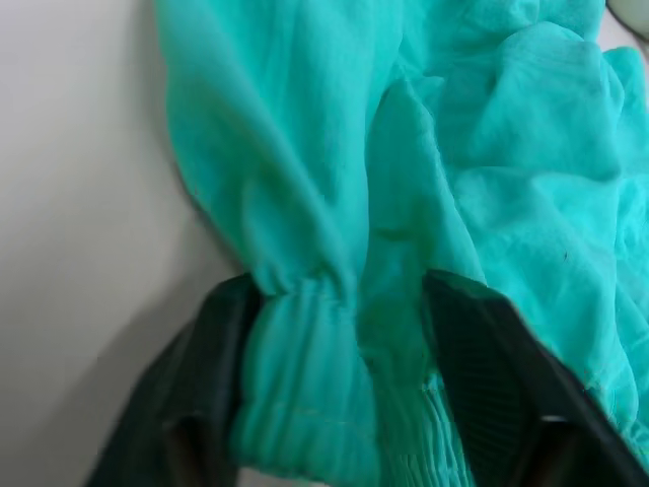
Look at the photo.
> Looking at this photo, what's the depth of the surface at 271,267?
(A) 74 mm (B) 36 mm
(A)
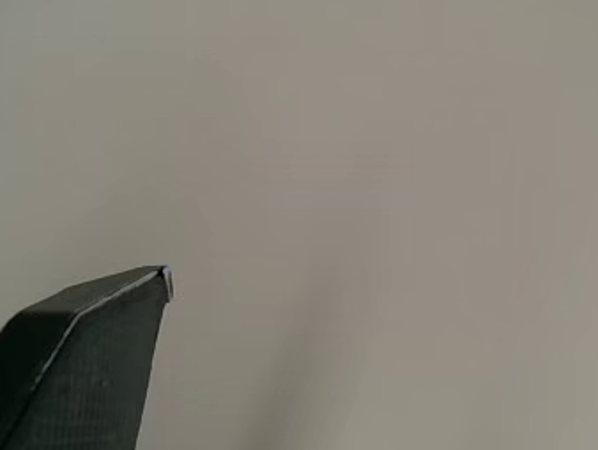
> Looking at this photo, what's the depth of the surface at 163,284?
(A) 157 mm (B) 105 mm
(B)
